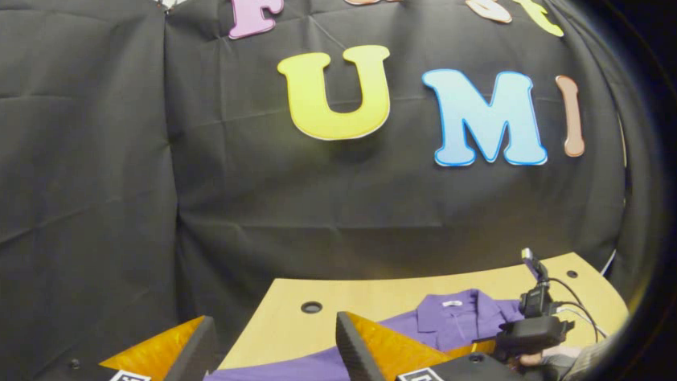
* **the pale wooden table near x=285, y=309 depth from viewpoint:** 0.633m
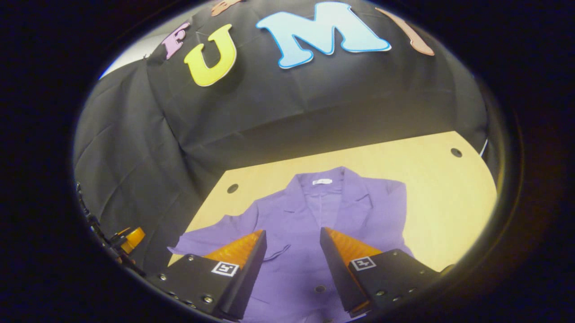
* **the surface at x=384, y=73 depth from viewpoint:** 0.285m
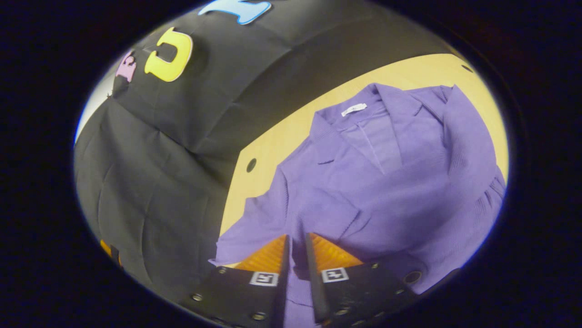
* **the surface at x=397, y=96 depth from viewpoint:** 0.175m
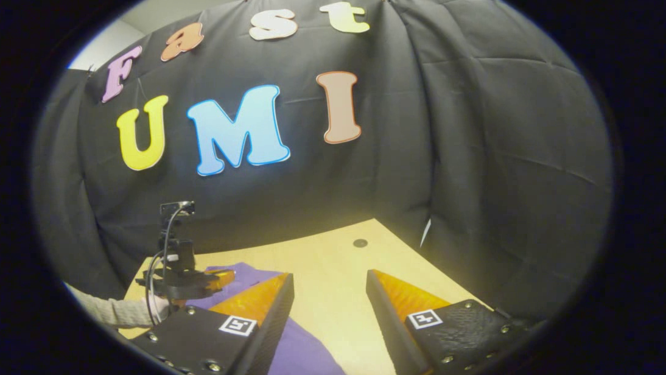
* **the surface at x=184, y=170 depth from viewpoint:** 0.592m
